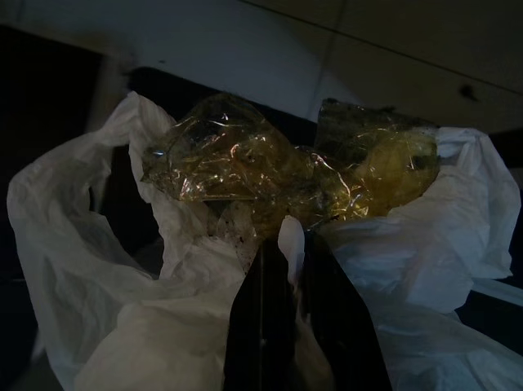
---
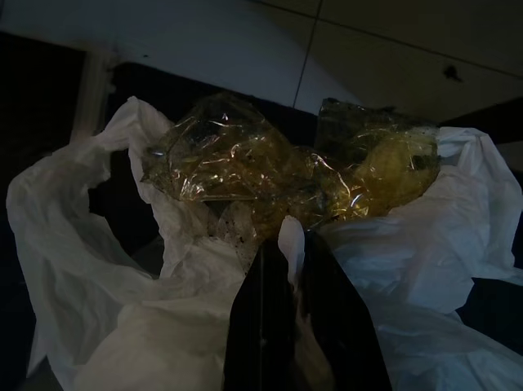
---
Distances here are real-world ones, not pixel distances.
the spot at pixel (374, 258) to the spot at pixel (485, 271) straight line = 4.3 centimetres.
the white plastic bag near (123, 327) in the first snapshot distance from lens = 9.6 centimetres.
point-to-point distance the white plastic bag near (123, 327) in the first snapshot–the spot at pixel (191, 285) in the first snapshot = 2.9 centimetres.
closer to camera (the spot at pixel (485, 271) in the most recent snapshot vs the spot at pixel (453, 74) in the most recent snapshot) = The spot at pixel (485, 271) in the most recent snapshot.
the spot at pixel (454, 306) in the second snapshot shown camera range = 11.2 centimetres.
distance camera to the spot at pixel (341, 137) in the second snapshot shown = 13.6 centimetres.
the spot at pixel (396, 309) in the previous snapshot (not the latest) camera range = 10.7 centimetres.
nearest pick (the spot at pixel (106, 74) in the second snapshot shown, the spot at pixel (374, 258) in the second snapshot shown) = The spot at pixel (374, 258) in the second snapshot shown.
